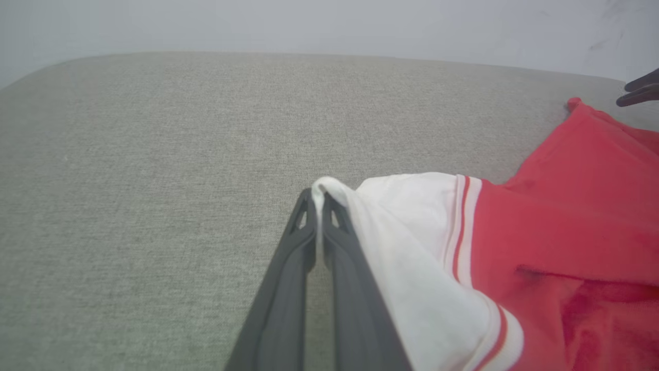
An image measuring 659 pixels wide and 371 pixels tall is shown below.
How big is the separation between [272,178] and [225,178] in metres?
0.034

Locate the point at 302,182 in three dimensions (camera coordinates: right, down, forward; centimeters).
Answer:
(-1.9, 0.5, 18.5)

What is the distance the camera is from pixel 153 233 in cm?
15.0

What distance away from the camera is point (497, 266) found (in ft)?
0.460

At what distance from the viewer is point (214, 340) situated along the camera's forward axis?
0.120 m

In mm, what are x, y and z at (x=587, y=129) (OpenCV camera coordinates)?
(271, -49, 250)

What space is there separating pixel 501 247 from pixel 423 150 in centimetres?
10.1

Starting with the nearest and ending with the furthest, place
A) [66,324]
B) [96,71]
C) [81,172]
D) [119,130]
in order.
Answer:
1. [66,324]
2. [81,172]
3. [119,130]
4. [96,71]

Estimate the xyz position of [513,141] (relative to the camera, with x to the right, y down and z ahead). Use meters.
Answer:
(0.180, -0.034, 0.241)

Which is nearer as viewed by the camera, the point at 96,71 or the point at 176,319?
the point at 176,319

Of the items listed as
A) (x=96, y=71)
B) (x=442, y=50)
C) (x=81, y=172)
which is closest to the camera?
(x=81, y=172)

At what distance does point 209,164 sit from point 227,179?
2.2 centimetres

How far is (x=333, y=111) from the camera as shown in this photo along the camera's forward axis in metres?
0.251

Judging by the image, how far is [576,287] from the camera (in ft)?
0.455

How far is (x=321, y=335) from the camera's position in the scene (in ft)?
0.410

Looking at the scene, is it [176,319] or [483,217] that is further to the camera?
[483,217]

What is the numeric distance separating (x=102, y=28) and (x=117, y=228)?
0.563 m

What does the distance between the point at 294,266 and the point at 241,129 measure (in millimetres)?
180

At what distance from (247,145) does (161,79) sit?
6.64 inches

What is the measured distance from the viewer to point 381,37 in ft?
1.765

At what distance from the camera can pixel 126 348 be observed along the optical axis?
11.4 cm

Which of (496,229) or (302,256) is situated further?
(496,229)

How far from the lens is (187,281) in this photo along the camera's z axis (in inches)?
5.33
